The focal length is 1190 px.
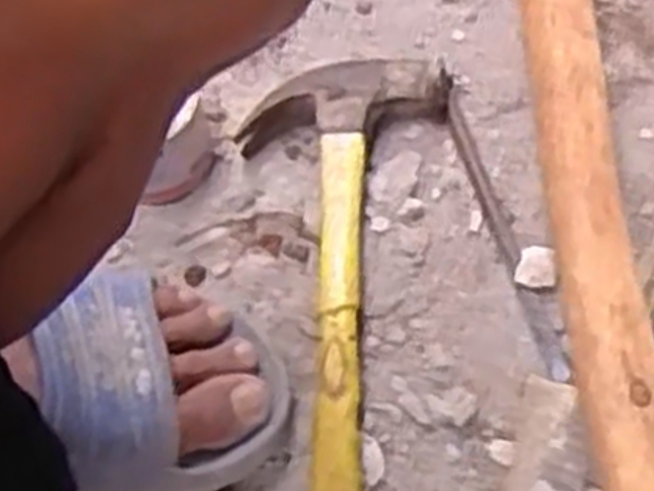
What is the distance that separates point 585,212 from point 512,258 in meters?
0.071

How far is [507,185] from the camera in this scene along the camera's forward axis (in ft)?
2.109

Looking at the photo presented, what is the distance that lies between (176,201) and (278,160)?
6.3 cm

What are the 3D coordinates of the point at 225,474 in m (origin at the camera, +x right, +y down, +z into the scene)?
(-0.051, 0.114, 0.593)

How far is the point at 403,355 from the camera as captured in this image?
0.616 m

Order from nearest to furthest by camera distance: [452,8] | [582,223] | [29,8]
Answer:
1. [29,8]
2. [582,223]
3. [452,8]

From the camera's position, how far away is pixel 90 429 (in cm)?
56.2

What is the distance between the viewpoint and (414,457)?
593 mm

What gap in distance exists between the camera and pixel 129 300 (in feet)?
2.009

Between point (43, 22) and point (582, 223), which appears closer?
point (43, 22)

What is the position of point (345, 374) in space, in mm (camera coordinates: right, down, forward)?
(10, 65, 599)

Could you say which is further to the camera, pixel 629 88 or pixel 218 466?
pixel 629 88

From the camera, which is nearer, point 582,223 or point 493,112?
point 582,223

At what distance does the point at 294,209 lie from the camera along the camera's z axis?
0.664 metres

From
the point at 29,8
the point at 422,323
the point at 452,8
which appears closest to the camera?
the point at 29,8

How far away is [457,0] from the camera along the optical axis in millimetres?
719

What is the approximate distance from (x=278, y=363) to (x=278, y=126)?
14.8 centimetres

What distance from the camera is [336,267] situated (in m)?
0.622

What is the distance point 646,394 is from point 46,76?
0.337 metres

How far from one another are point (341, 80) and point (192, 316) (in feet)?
0.505

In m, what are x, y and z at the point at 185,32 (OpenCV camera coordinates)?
(-0.031, -0.046, 0.260)

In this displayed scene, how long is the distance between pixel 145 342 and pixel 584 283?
218mm

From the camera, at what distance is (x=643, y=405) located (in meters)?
0.509
